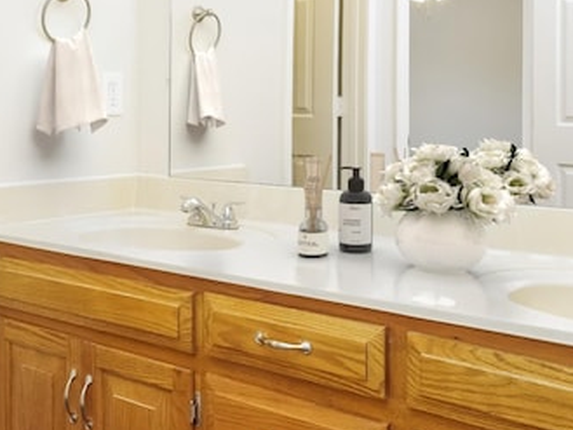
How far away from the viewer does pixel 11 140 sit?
1.83m

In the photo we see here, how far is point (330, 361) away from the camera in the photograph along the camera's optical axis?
1262 millimetres

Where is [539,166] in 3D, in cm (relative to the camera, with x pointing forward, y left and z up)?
(143, -48, 10)

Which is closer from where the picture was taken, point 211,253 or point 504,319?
point 504,319

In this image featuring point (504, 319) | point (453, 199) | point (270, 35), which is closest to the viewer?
point (504, 319)

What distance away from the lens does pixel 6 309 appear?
1.75m

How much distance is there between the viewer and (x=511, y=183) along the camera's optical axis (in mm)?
1407

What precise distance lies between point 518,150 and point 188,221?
87 cm

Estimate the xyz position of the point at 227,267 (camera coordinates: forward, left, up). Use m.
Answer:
(1.41, 0.12, -0.10)

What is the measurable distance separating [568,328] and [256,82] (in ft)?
3.93

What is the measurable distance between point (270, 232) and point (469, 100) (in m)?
0.58

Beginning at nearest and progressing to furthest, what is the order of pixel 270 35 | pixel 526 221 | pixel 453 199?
pixel 453 199 → pixel 526 221 → pixel 270 35

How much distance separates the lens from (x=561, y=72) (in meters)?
1.60

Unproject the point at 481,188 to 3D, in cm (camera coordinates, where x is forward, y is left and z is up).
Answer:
(134, -35, 5)

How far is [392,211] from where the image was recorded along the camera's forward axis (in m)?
1.43

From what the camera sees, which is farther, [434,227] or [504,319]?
[434,227]

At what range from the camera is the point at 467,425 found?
1.16m

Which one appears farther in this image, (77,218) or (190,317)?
(77,218)

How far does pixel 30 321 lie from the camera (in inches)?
67.2

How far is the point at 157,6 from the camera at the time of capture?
2.14 metres

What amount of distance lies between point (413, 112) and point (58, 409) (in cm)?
108

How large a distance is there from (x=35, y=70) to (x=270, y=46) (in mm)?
642

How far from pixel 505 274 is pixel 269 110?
2.79ft
